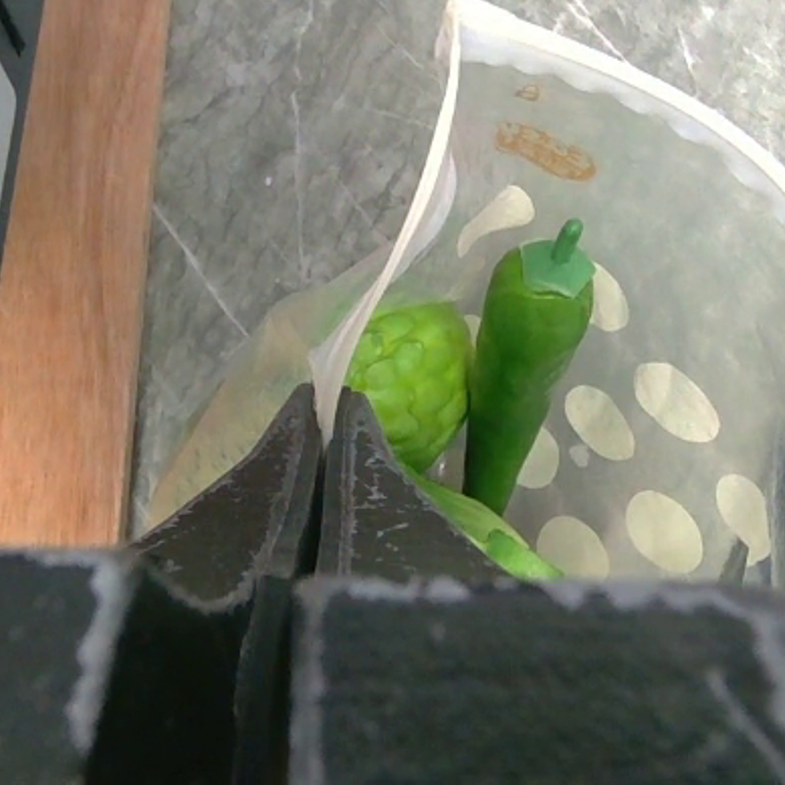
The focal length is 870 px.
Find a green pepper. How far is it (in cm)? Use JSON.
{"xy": [537, 301], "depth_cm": 24.2}
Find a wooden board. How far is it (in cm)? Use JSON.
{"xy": [51, 453], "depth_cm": 33.9}
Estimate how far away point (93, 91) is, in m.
0.390
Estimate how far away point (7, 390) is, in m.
0.345
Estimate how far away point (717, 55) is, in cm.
43.3
